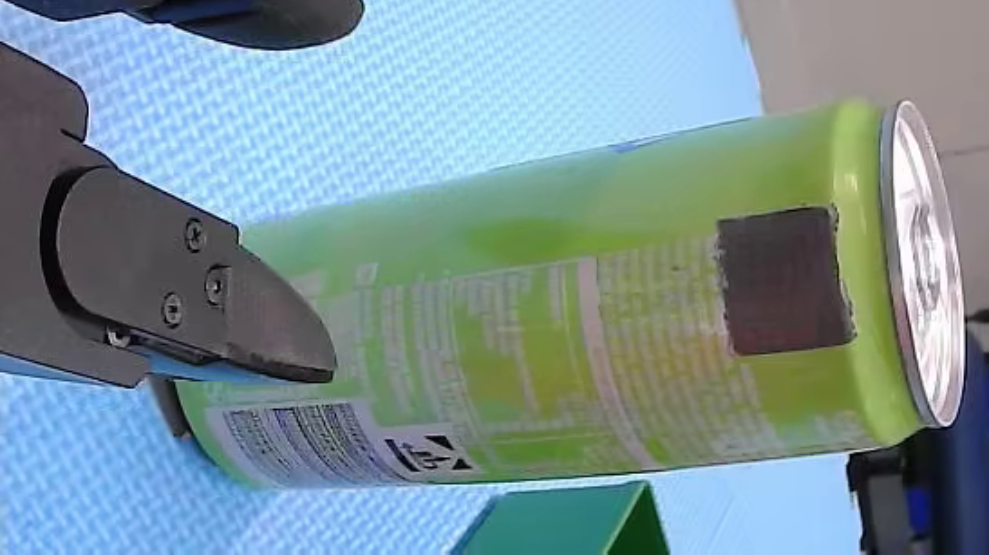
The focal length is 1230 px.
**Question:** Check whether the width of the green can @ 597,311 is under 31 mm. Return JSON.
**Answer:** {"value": false}

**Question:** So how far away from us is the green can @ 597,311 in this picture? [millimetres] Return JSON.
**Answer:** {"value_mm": 178}

